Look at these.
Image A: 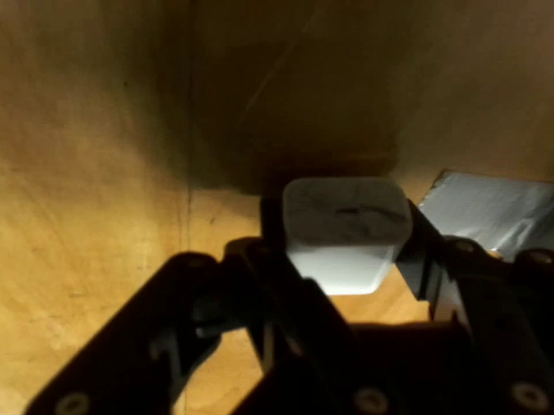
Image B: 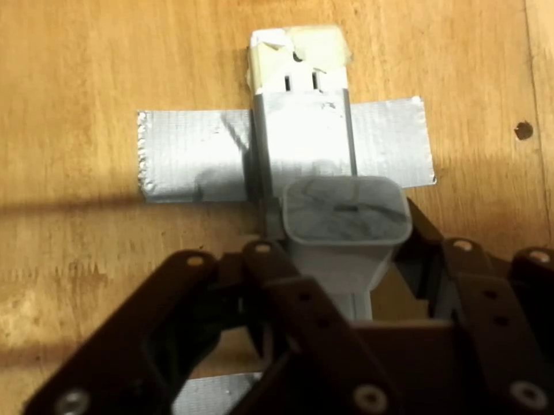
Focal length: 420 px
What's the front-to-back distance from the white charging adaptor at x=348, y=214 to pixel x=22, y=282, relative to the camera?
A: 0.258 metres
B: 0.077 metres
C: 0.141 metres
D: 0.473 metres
B
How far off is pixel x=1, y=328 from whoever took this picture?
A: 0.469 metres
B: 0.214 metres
B
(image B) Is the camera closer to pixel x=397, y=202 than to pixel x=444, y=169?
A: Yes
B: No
A
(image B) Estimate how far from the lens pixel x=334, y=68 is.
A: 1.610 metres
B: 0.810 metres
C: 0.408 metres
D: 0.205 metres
D
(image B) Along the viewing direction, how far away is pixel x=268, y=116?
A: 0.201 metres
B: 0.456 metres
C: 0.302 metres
A
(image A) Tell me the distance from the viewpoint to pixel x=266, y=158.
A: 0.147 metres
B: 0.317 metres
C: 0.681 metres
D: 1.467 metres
A
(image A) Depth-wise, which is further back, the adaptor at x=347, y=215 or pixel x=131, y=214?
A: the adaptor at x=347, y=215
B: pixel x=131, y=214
B
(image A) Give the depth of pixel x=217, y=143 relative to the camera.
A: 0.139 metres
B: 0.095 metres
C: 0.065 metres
A
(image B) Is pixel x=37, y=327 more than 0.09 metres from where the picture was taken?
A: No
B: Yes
B
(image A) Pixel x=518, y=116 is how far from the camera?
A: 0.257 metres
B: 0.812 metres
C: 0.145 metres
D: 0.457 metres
C
